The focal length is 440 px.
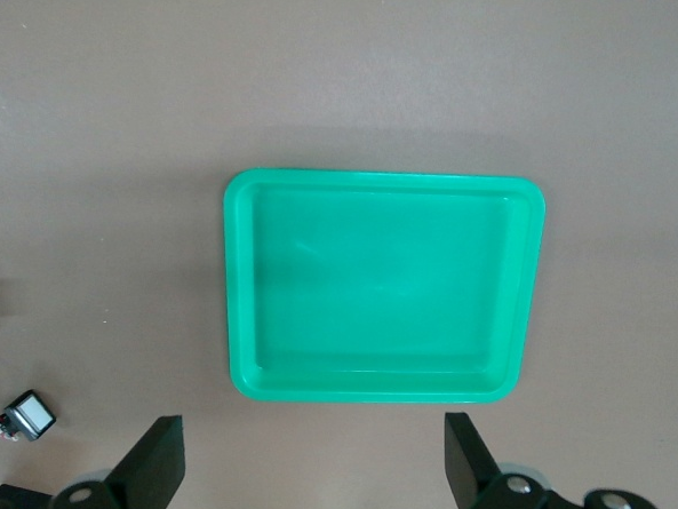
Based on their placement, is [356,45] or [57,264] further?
[57,264]

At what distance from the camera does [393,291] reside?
1.658 feet

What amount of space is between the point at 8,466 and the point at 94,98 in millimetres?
469

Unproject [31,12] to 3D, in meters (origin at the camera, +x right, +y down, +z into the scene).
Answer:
(-0.292, -0.230, 0.423)

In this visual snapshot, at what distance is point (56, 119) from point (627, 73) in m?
0.583

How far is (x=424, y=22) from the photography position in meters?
0.433

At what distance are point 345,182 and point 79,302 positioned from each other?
1.084 feet

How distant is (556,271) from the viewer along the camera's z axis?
503mm

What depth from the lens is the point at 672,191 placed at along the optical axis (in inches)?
18.96

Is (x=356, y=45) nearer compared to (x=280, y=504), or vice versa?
(x=356, y=45)

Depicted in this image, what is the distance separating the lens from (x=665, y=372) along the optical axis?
54.1cm

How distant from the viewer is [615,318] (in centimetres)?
52.0

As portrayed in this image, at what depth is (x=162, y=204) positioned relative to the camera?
473 millimetres

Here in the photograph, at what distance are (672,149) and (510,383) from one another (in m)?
0.311

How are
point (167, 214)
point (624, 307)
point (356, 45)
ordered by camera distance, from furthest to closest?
point (624, 307)
point (167, 214)
point (356, 45)

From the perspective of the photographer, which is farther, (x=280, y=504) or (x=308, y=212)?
(x=280, y=504)

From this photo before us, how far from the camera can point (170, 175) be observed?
0.465 metres

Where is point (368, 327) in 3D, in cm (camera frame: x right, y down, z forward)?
(3.5, 8.6, 51.6)

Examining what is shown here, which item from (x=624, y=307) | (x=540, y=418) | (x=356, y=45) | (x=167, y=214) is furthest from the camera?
(x=540, y=418)

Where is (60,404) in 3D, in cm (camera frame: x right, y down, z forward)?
(-33.9, 18.2, 53.3)

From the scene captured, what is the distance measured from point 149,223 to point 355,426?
1.124ft

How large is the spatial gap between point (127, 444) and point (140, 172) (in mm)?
340

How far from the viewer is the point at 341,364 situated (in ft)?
1.733
